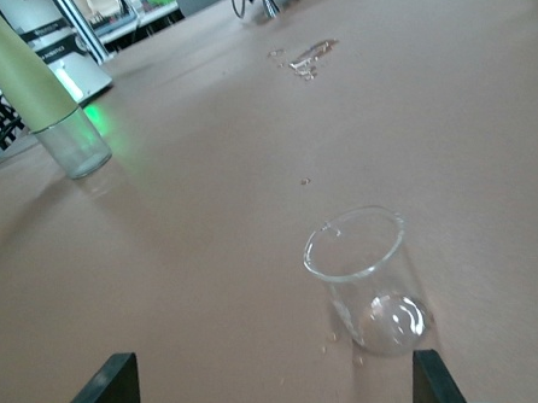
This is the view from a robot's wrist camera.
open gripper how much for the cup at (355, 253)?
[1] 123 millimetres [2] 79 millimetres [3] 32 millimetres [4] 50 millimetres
4
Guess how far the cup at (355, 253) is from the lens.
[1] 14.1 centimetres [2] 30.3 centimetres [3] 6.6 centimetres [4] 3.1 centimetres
2
